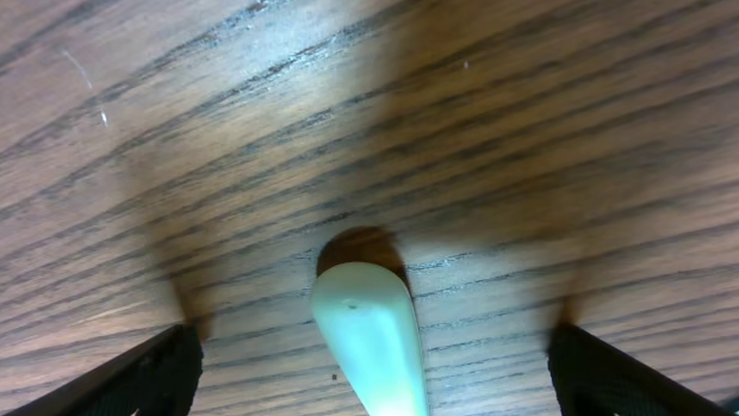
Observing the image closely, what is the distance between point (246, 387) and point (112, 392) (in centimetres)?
4.9

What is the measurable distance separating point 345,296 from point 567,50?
5.9cm

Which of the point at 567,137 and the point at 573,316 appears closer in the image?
the point at 567,137

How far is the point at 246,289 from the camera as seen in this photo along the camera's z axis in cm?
9.0

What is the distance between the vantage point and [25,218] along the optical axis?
0.08 metres

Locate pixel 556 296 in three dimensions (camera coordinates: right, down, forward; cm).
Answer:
(4.2, 2.0, 8.8)

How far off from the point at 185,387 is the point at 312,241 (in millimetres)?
47

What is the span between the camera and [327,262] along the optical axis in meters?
0.09

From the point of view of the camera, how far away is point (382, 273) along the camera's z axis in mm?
80

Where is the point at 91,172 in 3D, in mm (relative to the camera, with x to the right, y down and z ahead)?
(-55, -7, 76)

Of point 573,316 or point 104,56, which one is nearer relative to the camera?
point 104,56

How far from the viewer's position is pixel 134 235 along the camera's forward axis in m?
0.08

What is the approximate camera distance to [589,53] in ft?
0.20

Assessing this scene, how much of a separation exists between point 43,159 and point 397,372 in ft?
0.28

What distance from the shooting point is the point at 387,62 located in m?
0.06

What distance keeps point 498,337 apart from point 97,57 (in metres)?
0.10

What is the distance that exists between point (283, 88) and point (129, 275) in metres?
0.06

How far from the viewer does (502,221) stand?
0.08 metres

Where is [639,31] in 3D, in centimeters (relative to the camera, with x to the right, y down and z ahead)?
(4.2, -2.8, 6.0)

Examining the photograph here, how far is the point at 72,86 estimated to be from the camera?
68mm

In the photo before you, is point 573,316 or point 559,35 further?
point 573,316
